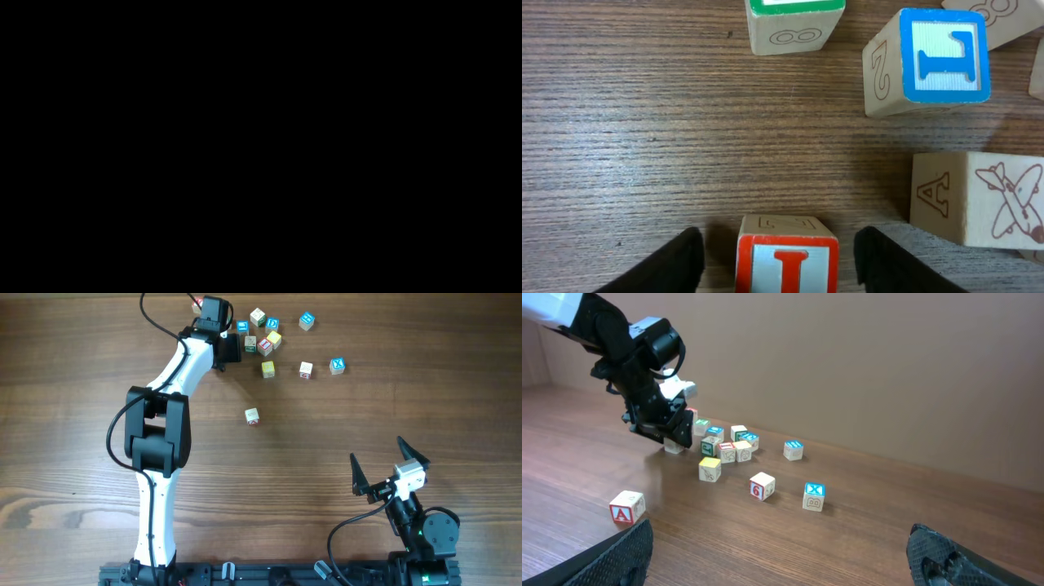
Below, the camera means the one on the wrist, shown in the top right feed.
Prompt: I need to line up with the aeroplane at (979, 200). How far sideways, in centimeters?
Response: Right 6.3 cm

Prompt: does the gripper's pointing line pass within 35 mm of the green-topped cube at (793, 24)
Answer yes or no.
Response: No

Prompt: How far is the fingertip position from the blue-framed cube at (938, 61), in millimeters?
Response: ~80 mm

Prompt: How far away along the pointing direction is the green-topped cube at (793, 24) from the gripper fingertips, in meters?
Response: ~0.027 m

